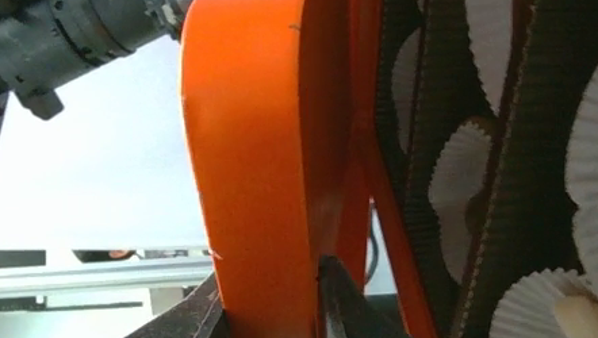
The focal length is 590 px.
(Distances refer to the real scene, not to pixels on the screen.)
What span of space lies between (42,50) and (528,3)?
0.921 ft

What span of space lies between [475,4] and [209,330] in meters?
0.214

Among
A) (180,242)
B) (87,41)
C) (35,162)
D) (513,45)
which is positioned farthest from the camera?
(180,242)

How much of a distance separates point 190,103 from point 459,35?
21.5 cm

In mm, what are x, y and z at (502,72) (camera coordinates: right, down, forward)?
(87, -41, 251)

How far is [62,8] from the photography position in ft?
1.107

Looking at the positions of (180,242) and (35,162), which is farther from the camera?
(180,242)

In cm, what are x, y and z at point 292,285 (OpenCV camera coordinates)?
(-0.1, 2.1, 10.3)

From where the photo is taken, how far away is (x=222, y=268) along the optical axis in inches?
3.98

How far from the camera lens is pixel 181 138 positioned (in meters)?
0.699

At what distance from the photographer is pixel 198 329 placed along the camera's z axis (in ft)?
0.304

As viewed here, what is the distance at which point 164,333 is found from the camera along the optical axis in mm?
91

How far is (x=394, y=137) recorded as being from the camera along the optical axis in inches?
15.59

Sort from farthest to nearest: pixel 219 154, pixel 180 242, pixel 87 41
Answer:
pixel 180 242 > pixel 87 41 > pixel 219 154

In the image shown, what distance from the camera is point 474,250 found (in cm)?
21.9

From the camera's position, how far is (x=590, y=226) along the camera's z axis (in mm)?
164

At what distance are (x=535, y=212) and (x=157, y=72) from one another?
504 mm

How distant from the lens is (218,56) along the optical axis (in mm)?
87

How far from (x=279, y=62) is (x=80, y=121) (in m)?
0.638

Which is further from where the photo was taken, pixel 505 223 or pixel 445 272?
pixel 445 272

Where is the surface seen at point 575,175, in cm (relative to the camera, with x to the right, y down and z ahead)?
(8.0, 0.2, 16.7)

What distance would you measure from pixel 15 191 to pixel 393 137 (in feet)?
1.831

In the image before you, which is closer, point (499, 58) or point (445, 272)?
point (499, 58)
